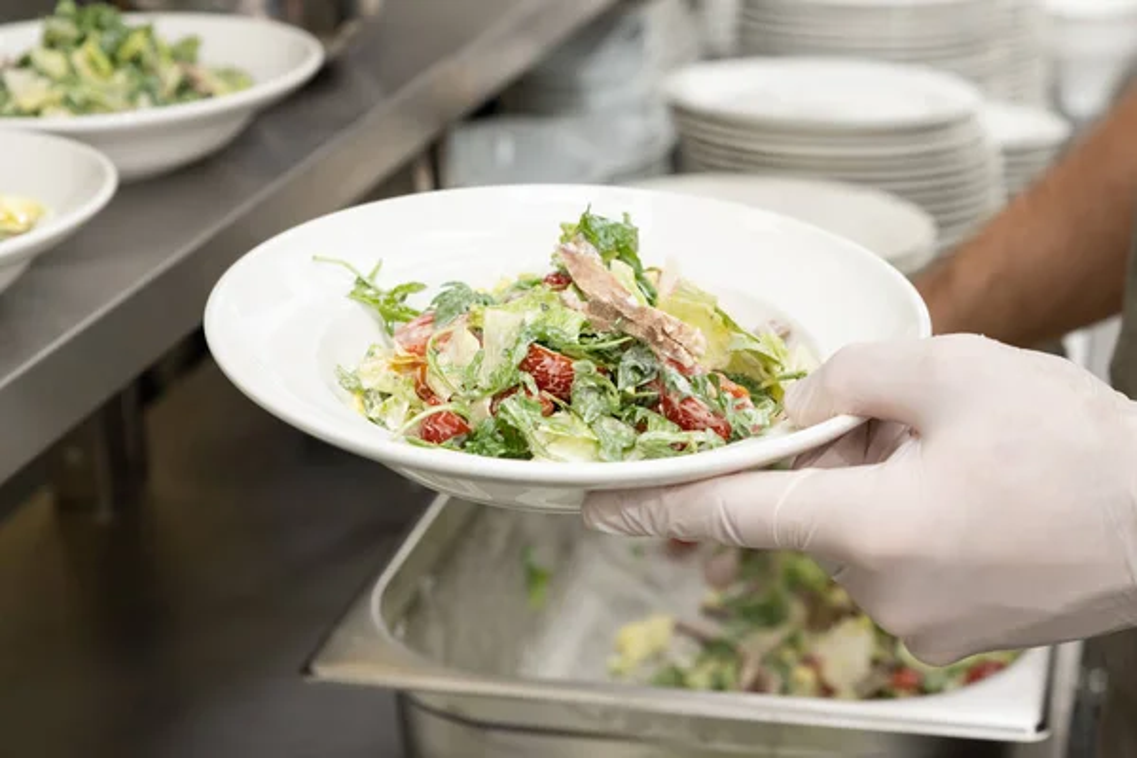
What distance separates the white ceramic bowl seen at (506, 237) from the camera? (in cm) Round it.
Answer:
95 centimetres
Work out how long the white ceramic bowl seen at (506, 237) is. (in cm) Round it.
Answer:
28 centimetres
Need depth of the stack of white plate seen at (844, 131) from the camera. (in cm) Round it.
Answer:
165 centimetres
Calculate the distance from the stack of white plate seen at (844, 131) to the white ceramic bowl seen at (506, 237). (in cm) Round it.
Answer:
74 centimetres
